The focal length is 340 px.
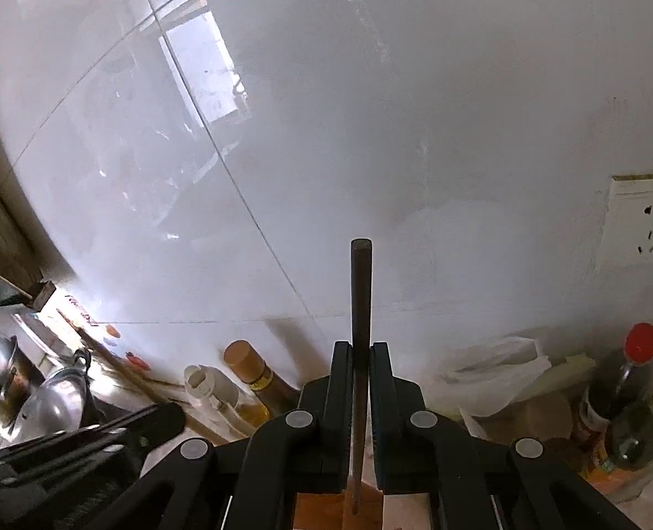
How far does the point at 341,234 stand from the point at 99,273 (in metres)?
0.34

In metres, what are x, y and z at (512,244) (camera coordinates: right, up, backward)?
(0.131, 0.015, -0.216)

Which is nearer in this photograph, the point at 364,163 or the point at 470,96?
the point at 470,96

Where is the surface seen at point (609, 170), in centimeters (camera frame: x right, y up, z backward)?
(17.8, 6.1, -15.6)

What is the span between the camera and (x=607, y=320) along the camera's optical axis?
237 millimetres

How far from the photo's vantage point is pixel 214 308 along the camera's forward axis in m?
0.36

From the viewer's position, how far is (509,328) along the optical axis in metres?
0.28

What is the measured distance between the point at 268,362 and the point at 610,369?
38.5cm

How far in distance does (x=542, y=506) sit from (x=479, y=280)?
221 millimetres

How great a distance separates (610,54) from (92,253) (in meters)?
0.52

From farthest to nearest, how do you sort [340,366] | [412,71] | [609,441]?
[609,441] > [412,71] > [340,366]

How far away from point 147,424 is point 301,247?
17.3 cm

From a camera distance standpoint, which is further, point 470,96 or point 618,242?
point 618,242

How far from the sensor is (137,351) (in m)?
0.53

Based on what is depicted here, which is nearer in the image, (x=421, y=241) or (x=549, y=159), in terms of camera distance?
(x=549, y=159)

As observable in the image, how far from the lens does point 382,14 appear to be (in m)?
0.14

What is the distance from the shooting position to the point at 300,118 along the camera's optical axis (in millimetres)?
194

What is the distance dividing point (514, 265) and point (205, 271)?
273mm

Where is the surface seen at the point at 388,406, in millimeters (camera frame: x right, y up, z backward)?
(15, -37, -83)

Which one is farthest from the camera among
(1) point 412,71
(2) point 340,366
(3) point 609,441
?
(3) point 609,441

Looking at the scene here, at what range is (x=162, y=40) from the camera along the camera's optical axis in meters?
0.17

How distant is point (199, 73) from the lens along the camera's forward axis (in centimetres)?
18.4

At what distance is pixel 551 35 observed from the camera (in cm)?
11.9
